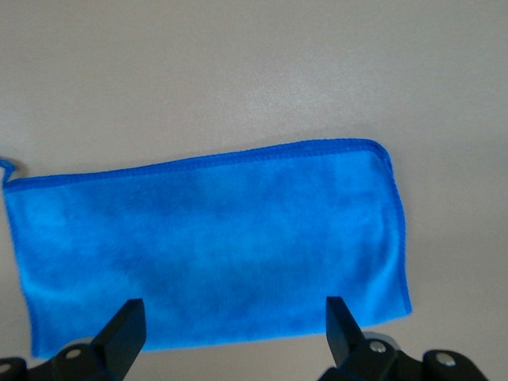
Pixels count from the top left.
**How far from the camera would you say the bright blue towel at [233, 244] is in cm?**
about 23.8 centimetres

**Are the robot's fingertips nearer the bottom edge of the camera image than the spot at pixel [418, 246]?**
yes

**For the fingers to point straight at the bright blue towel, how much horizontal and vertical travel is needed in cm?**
left 0.6 centimetres; up 1.1 centimetres

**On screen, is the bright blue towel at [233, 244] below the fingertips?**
no

